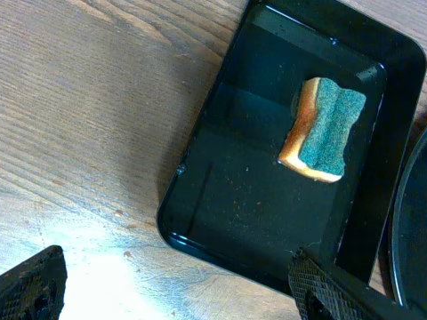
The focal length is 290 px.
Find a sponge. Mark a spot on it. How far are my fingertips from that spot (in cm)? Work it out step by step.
Where the fingertips would meet: at (175, 262), depth ≈ 9.5 cm
Sponge: at (327, 129), depth ≈ 26.4 cm
Ahead = object depth - fingertip depth = 26.4 - 9.5 = 16.9 cm
Right of the fingertips ≈ 13.7 cm
Down from the fingertips ≈ -6.3 cm
Total distance = √(ahead² + right² + down²) = √(16.9² + 13.7² + (-6.3)²) = 22.6 cm
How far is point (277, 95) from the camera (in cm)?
29.1
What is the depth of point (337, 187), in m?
0.288
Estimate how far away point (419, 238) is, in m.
0.290
